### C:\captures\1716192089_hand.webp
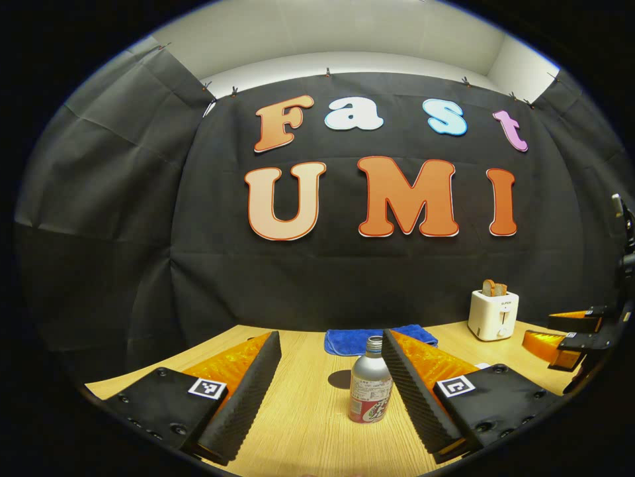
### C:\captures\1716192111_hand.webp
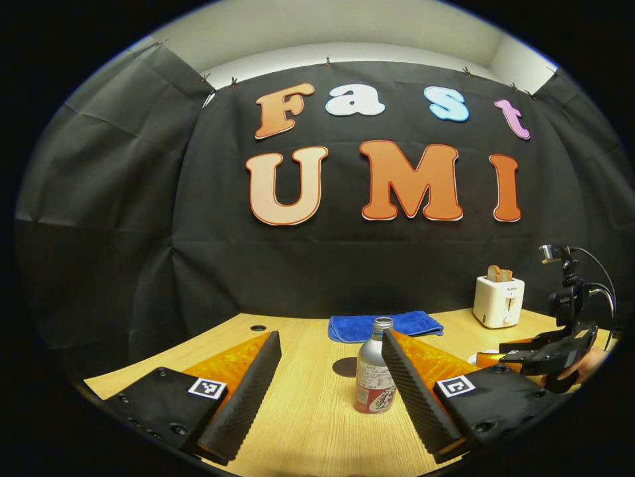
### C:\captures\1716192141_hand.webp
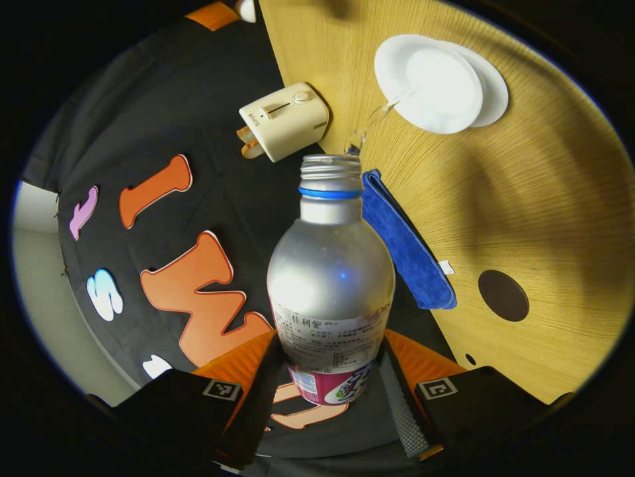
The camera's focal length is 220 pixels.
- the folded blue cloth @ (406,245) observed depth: 41 centimetres.
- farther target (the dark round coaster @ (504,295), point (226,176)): Point (226,176).
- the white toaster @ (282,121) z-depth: 37 centimetres.
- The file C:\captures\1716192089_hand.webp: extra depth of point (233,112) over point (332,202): 17 centimetres.
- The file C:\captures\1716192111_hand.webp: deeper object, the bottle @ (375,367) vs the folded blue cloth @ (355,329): The folded blue cloth.
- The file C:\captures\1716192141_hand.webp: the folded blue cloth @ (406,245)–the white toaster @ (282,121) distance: 39 centimetres.
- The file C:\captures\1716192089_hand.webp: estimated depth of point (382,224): 71 centimetres.
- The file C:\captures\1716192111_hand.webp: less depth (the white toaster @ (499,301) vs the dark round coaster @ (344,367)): The dark round coaster.
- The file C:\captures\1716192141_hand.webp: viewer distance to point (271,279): 9 centimetres.
